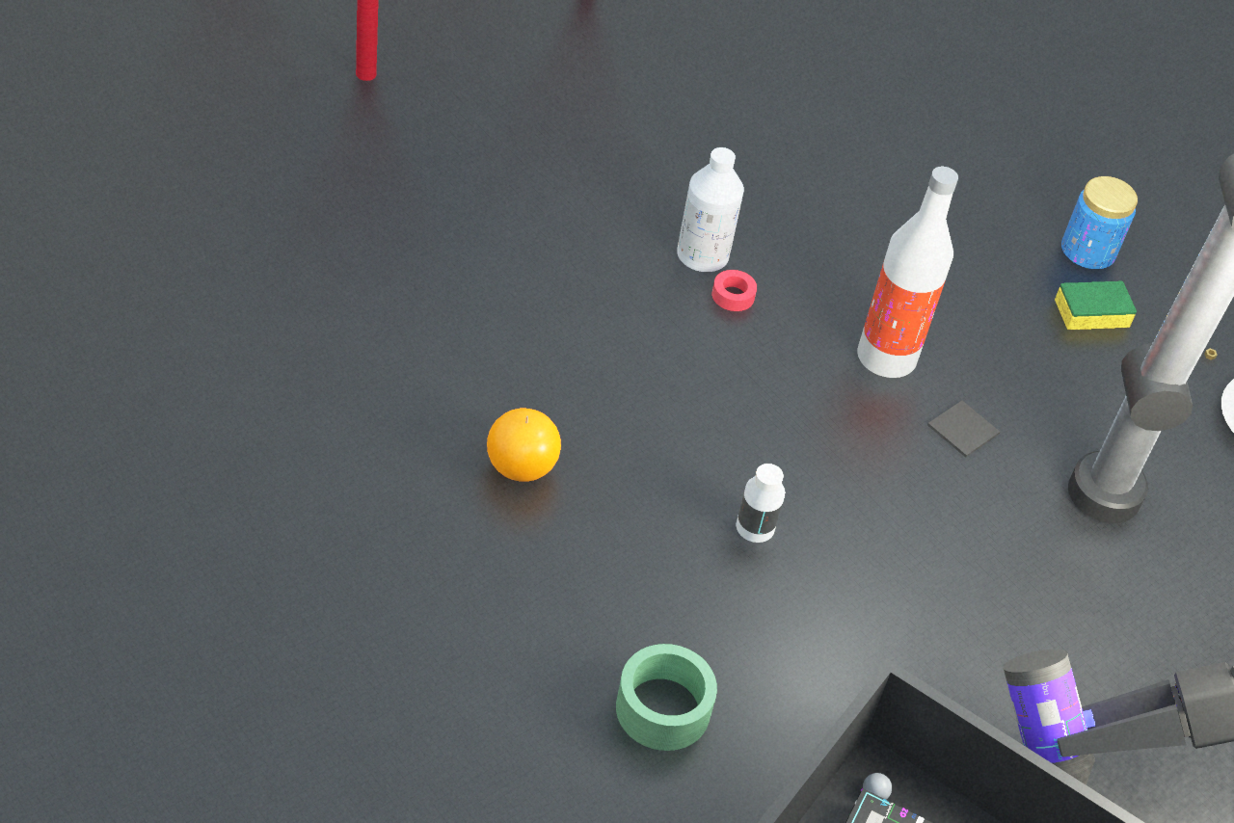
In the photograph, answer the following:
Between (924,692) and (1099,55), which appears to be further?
(1099,55)

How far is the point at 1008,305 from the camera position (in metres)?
2.50

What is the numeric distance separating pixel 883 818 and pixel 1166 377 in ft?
1.91

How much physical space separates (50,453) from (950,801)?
3.460 feet

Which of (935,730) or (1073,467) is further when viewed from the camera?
(1073,467)

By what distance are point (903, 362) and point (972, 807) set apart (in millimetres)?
602

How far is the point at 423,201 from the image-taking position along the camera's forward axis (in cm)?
250.0

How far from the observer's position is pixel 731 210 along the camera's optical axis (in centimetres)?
240.2

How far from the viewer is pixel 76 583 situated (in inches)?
80.76

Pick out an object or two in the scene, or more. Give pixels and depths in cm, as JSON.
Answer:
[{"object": "sponge", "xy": [1095, 305], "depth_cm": 247.2}, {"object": "bottle", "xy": [910, 284], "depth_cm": 226.9}]

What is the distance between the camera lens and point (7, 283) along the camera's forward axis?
232.3cm

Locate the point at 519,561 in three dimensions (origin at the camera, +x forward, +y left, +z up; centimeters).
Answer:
(213.7, 10.8, -16.6)

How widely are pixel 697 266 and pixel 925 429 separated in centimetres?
36.5

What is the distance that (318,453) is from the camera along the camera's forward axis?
220.6 centimetres

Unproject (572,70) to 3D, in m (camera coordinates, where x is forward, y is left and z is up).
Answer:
(2.711, 0.063, 0.479)

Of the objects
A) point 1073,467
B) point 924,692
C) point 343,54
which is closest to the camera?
point 924,692

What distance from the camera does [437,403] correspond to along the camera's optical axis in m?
2.28

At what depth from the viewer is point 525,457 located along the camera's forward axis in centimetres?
215.9
